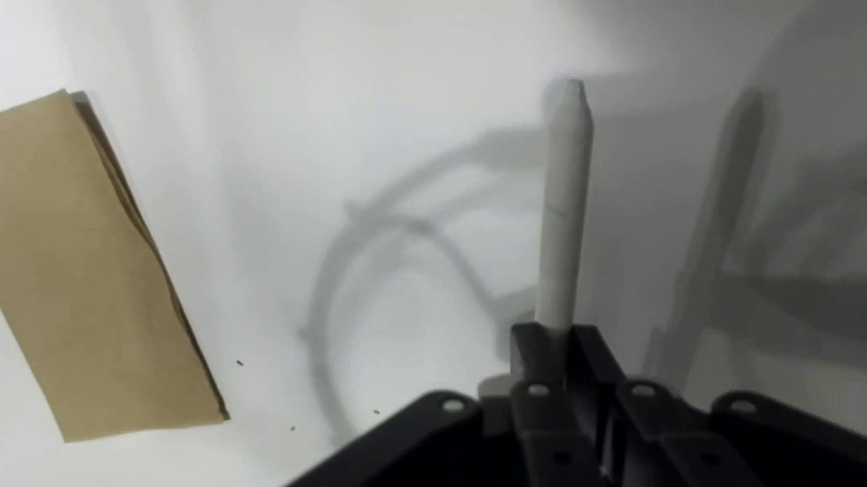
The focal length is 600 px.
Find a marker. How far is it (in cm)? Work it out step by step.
Position in the image: (566, 198)
Opposite edges: (542, 223), (582, 226)
Size in the image = √((582 - 542)² + (226 - 223)²) = 40 px
Real size ≈ 1.0 cm
Depth = focal length · real size / size in the image = 600 · 1.0 / 40 = 15.0 cm
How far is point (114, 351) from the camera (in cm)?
29.1
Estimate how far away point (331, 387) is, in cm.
28.1
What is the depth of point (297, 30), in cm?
21.9
